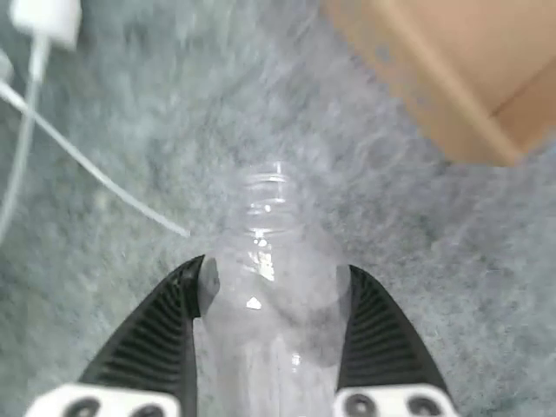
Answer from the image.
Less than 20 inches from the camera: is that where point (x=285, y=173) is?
yes
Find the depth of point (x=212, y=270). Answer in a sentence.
The camera is separated from point (x=212, y=270) by 4.8 inches.
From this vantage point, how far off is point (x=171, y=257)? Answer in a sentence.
Relative to the camera, point (x=171, y=257) sits at a depth of 8.0 inches.
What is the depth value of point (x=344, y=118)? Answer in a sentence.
In camera coordinates, point (x=344, y=118) has a depth of 7.7 inches.
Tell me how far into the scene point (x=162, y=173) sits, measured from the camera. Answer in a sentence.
Measured from the camera, point (x=162, y=173) is 7.6 inches away.
